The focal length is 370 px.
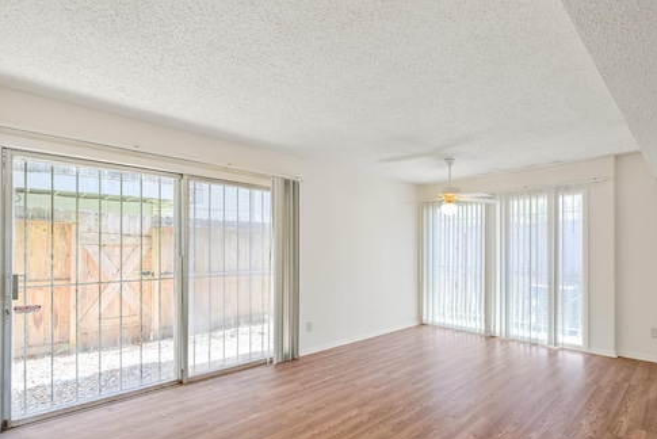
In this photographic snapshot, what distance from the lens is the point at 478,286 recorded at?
18.9 ft

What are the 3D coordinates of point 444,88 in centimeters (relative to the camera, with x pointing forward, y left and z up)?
(276, -87, 96)

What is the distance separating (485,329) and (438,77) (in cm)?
442

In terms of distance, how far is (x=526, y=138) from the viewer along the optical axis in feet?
12.7

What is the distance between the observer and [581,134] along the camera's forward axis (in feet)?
12.2

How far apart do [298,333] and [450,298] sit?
2.85 metres

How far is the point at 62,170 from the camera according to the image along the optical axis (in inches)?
135

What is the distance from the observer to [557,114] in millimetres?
3173

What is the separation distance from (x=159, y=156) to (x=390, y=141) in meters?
2.39

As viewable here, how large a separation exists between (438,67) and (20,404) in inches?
162

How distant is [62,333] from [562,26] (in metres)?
4.28

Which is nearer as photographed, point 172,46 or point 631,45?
point 631,45

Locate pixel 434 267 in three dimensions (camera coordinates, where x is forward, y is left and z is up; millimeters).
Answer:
(6473, -1917, -877)

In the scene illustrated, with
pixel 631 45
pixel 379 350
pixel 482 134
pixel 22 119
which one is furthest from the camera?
pixel 379 350

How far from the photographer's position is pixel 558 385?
3.45 m

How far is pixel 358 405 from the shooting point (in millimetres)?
3193

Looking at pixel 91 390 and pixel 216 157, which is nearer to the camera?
pixel 91 390

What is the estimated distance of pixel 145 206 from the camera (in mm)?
3849

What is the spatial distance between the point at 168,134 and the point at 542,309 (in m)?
5.24

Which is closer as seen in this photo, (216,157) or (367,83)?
(367,83)

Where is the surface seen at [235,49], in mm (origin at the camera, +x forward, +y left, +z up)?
(2363, 548, 1011)

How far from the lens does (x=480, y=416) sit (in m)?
2.89

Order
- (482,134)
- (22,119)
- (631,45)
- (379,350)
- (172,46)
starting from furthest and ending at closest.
(379,350)
(482,134)
(22,119)
(172,46)
(631,45)
